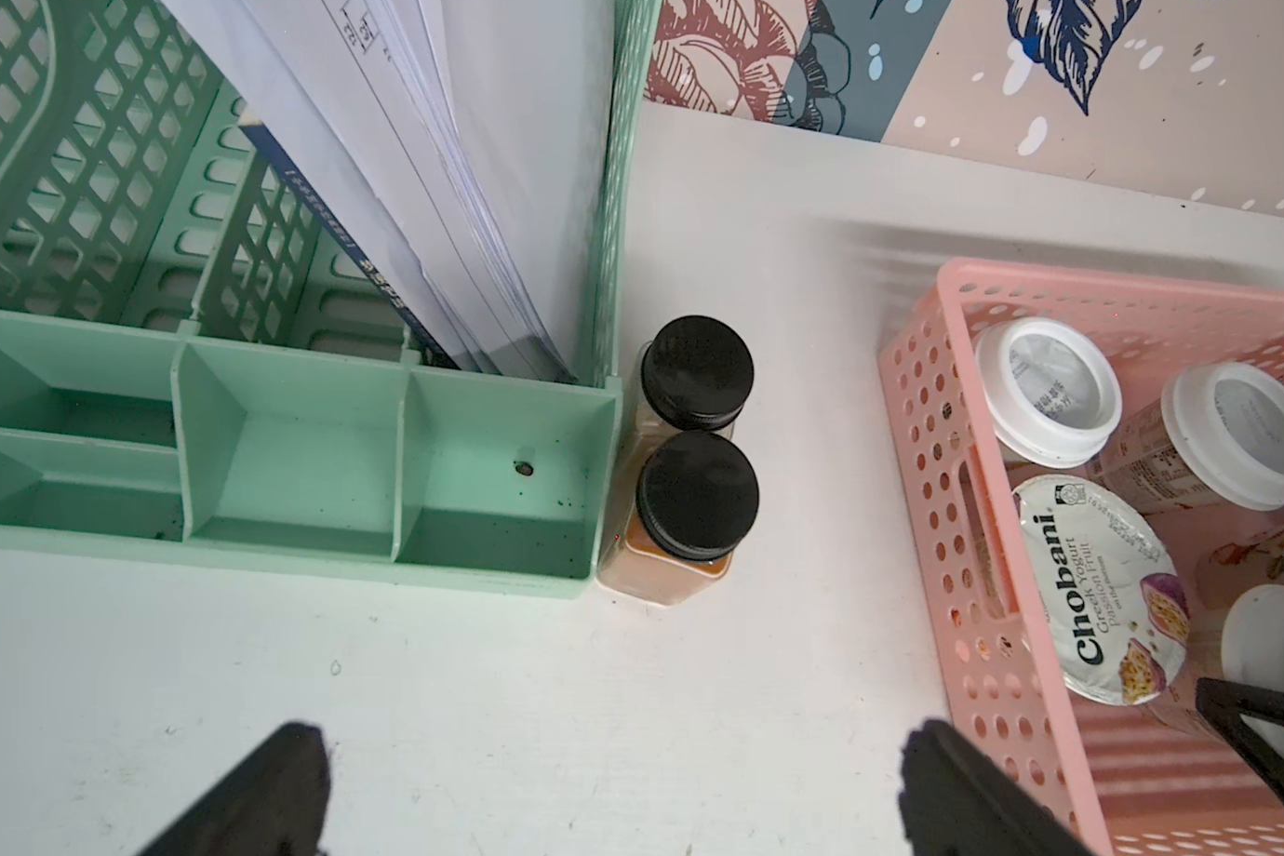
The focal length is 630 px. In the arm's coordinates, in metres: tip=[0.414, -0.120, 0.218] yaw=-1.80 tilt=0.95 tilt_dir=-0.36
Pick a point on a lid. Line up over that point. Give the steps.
Lid: at (698, 482)
Where the gripper would land: (532, 732)
Offset right in the image: about 0.047 m
Offset up in the image: about 0.075 m
Image right, in the arm's axes = (cos(yaw), sin(yaw)) = (cos(-1.80), sin(-1.80)) = (-0.227, -0.974)
Image up, in the arm's axes = (-sin(yaw), cos(yaw)) = (0.974, -0.227)
Move = offset right * image right + offset up * image up = 0.047 * (-0.227, -0.974) + 0.075 * (0.974, -0.227) = (0.062, -0.063) m
New position = tip + move = (0.414, -0.120) + (0.062, -0.063) = (0.476, -0.183) m
Length of the move = sqrt(0.062^2 + (-0.063)^2) = 0.088 m
Already lined up (within 0.02 m)? 0.088 >= 0.02, so no
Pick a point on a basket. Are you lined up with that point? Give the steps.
Basket: at (1157, 795)
Where the gripper would land: (532, 732)
Offset right in the image: about 0.306 m
Offset up in the image: about -0.028 m
Image right, in the arm's axes = (cos(yaw), sin(yaw)) = (cos(-1.80), sin(-1.80)) = (-0.227, -0.974)
Image up, in the arm's axes = (-sin(yaw), cos(yaw)) = (0.974, -0.227)
Move = offset right * image right + offset up * image up = 0.306 * (-0.227, -0.974) + (-0.028) * (0.974, -0.227) = (-0.097, -0.292) m
New position = tip + move = (0.414, -0.120) + (-0.097, -0.292) = (0.317, -0.412) m
Length of the move = sqrt((-0.097)^2 + (-0.292)^2) = 0.308 m
Lined up (within 0.02 m)? 0.308 >= 0.02, so no
